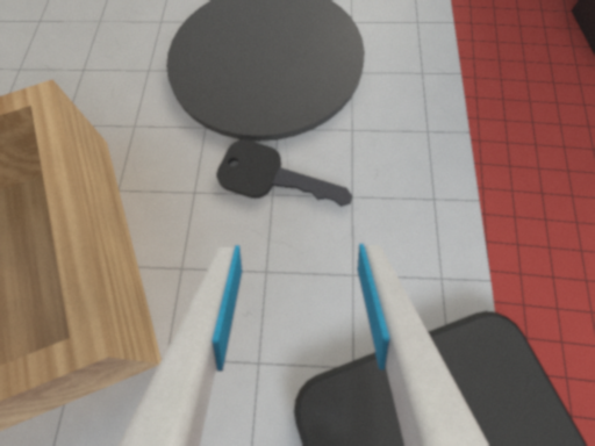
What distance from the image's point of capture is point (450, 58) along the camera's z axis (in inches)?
6.59

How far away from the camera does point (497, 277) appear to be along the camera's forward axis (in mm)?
131

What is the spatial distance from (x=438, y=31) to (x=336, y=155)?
0.261 ft

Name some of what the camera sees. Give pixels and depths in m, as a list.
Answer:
- coaster (265, 66): 0.164 m
- key (270, 173): 0.145 m

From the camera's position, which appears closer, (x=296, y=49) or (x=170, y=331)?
(x=170, y=331)

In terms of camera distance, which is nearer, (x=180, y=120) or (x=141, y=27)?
(x=180, y=120)

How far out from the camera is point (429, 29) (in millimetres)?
174

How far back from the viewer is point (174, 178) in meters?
0.15

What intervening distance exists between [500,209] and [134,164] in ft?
0.46

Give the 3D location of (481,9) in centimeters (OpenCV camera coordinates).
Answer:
(8.5, -9.9, 17.9)

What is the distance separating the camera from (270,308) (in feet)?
0.42

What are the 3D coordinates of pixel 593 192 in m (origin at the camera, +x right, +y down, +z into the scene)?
(0.109, -0.011, 0.142)

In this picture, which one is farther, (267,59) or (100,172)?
(267,59)

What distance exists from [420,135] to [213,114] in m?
0.08

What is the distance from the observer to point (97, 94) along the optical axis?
167 millimetres

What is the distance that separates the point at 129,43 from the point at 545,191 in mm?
187

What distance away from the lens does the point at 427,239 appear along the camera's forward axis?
0.14 metres

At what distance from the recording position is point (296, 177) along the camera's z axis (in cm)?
14.5
